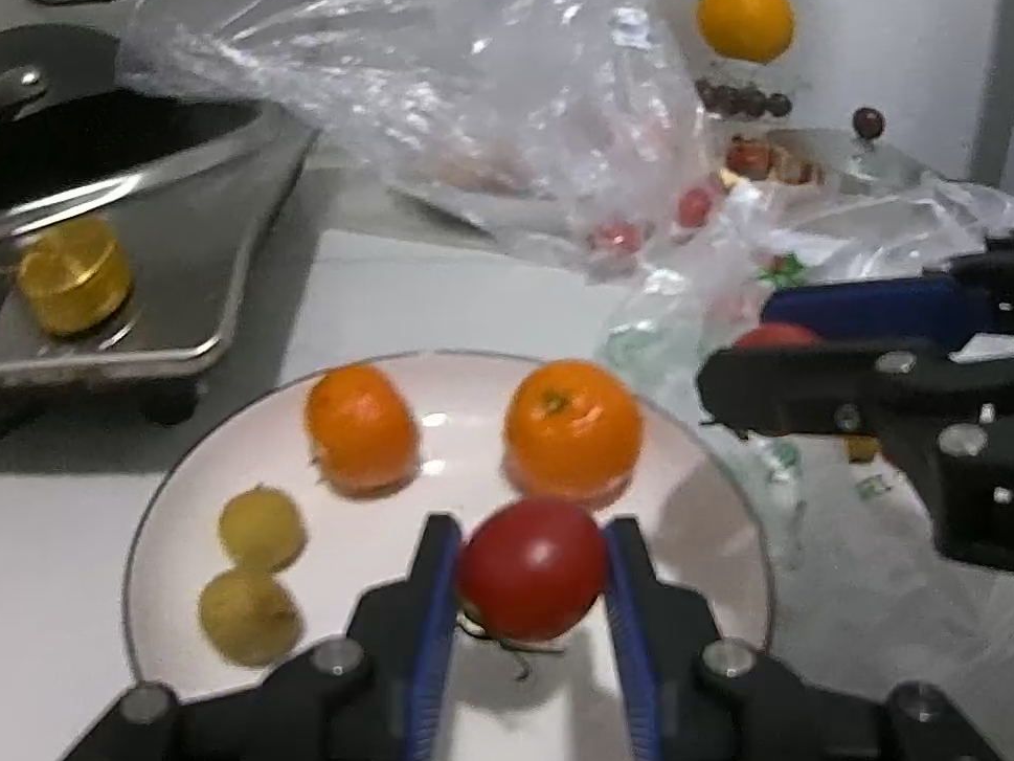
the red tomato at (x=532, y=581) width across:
1.1 inches
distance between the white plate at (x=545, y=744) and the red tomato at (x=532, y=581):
2.7 inches
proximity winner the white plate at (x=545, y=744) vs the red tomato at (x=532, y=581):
the red tomato
